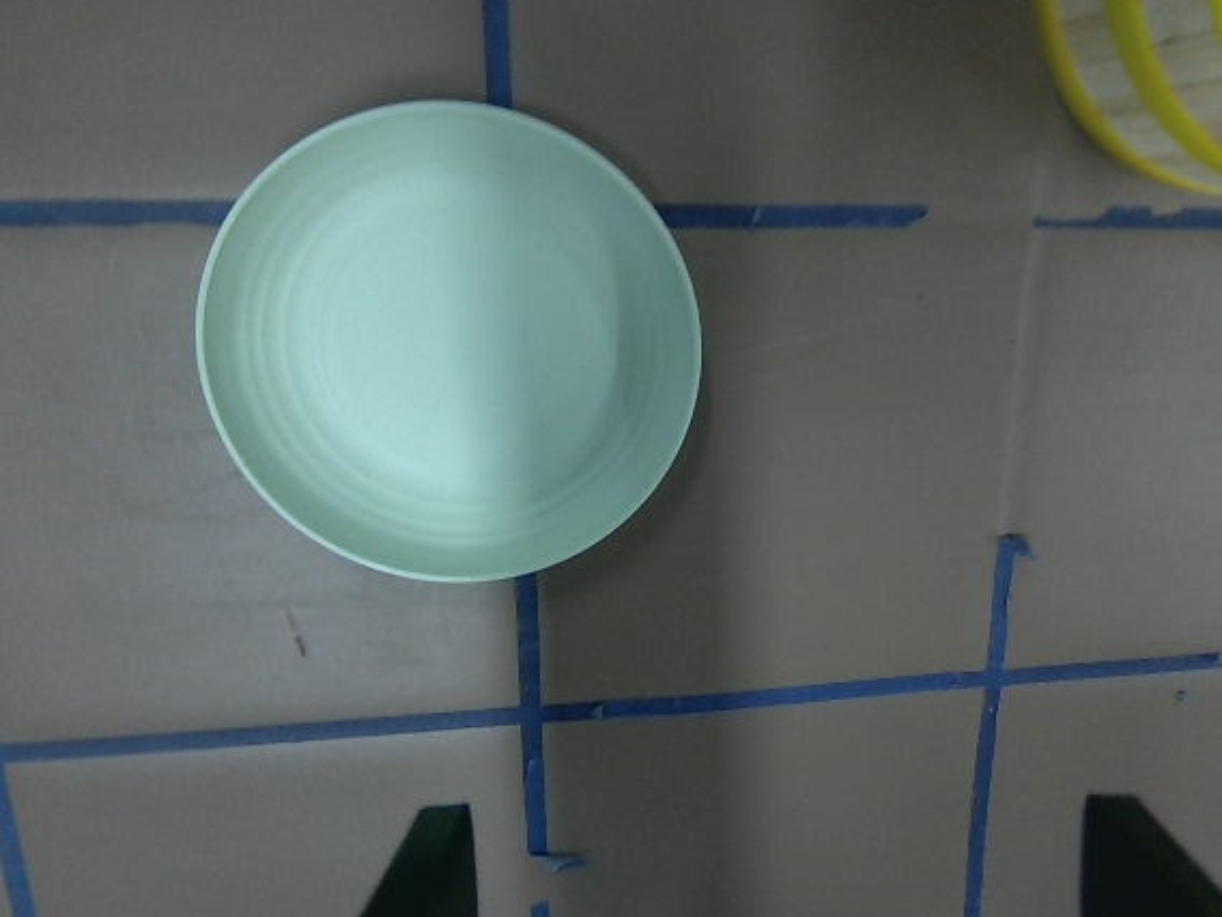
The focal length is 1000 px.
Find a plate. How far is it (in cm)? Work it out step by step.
Position in the image: (446, 336)
Opposite edges: (196, 342), (700, 342)
Size in the image = 700 − 196 = 504 px
True size ≈ 20.0 cm
Distance from the camera = focal length × true size / size in the image = 1000 × 20.0 / 504 = 39.7 cm
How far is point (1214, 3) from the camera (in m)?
0.329
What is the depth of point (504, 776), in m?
0.498
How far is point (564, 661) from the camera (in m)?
0.485
